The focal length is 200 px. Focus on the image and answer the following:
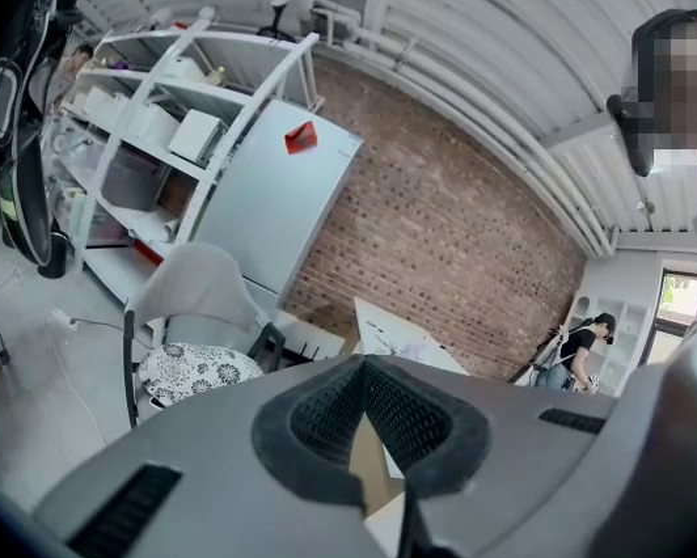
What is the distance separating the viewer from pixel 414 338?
1.081 meters

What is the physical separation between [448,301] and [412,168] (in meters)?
1.197

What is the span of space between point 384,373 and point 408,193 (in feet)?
5.296

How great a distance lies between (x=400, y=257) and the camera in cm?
154.3

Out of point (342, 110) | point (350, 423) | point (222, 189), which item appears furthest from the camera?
point (342, 110)

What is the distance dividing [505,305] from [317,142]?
85.72 inches

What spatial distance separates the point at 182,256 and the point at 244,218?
34.9 centimetres

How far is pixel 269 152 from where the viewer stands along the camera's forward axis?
790mm

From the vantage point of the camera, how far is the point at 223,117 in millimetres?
889

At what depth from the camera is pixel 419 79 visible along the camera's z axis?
1041 mm

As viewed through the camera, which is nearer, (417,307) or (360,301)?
(360,301)

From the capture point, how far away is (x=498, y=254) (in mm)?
1601

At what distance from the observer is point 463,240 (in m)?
1.553

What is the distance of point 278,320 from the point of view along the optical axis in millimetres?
1543

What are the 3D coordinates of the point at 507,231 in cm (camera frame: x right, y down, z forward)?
(155.1, -44.0, 156.7)

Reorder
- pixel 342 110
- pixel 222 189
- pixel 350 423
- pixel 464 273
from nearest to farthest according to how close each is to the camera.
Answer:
pixel 350 423 → pixel 222 189 → pixel 342 110 → pixel 464 273

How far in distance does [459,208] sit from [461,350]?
134.7cm

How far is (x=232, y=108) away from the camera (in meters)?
0.740

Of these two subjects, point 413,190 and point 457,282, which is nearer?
point 413,190

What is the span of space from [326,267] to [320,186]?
758mm

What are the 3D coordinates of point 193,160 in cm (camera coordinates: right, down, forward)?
(-79.0, -57.1, 75.4)

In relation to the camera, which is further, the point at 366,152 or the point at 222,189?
the point at 366,152

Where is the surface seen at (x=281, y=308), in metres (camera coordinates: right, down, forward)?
(-0.505, 0.225, 1.461)
